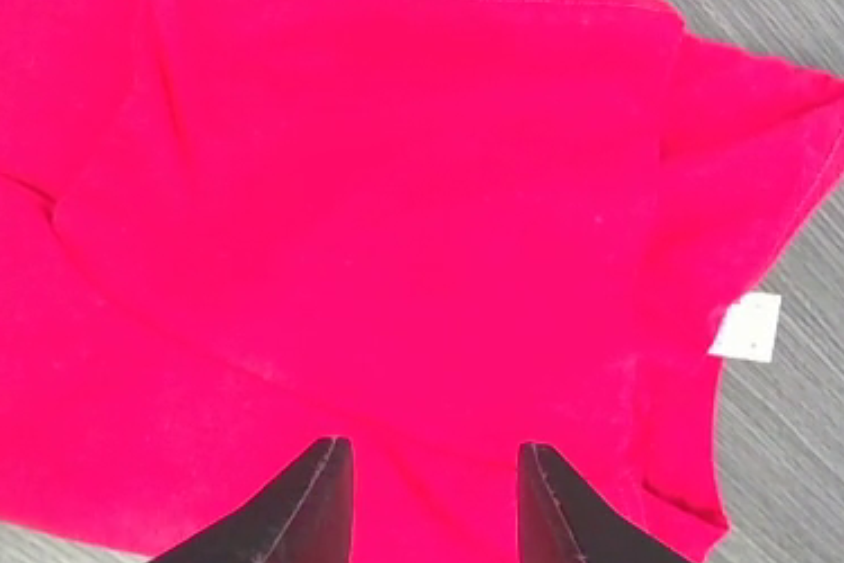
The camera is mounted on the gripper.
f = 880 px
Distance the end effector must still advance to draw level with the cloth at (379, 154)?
14.7 cm
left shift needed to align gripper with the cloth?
Yes
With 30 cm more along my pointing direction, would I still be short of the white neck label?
No
